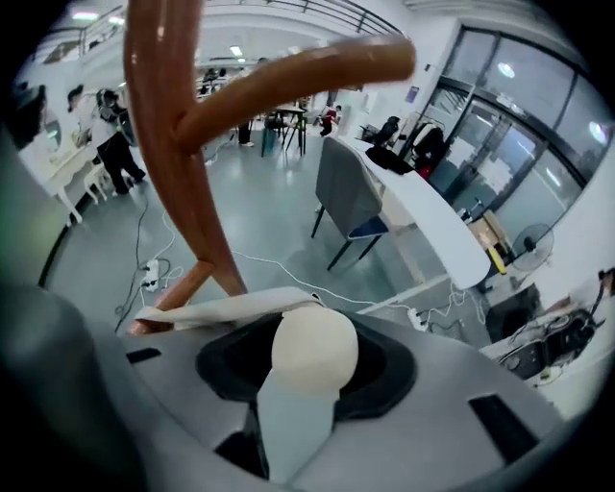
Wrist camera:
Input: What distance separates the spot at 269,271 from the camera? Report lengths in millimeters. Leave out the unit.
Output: 1005
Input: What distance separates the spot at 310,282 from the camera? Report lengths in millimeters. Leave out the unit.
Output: 1018
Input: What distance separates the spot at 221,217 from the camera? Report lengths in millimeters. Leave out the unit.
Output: 1208
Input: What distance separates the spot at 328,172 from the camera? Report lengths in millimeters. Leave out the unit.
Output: 663
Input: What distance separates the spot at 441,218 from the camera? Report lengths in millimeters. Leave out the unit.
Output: 540
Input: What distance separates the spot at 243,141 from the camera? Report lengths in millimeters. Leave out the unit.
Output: 2328
